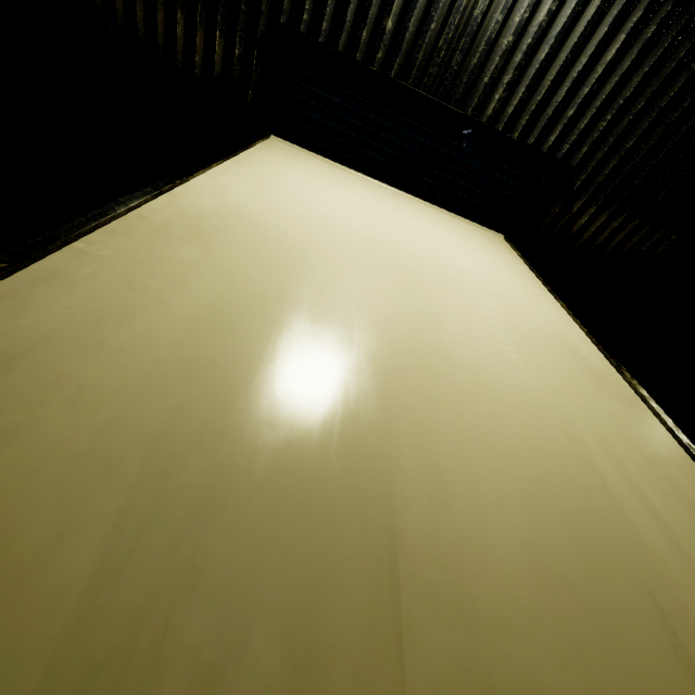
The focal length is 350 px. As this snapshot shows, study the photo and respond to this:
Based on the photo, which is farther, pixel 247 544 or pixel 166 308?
pixel 166 308

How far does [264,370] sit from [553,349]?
166 centimetres

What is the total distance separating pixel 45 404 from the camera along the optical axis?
71 cm

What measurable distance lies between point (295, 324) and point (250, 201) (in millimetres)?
1074

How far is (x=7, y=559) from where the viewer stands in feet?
1.72

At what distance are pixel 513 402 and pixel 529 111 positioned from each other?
3.09m

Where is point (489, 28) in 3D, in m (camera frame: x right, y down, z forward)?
(1.14, -2.56, 2.79)

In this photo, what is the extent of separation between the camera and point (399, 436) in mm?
1008

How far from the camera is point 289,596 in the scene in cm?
62

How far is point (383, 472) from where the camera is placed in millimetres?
892

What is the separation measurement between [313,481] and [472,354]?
101cm

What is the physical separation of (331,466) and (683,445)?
1.75 metres

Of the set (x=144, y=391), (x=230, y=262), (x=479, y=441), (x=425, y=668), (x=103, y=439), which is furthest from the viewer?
(x=230, y=262)

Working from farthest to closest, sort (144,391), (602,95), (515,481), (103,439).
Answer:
1. (602,95)
2. (515,481)
3. (144,391)
4. (103,439)

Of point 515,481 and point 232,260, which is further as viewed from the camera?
point 232,260

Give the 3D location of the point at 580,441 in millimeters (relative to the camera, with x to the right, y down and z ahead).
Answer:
(893, 360, 1332)

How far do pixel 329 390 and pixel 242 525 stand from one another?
451mm

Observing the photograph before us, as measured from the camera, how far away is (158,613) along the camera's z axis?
0.54m

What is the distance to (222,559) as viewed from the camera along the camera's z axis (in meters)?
0.62

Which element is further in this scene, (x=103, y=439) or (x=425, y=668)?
(x=103, y=439)

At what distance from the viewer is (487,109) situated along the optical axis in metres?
3.14

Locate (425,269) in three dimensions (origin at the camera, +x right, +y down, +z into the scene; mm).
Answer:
(476, -476, 2131)

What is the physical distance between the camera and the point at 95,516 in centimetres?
60
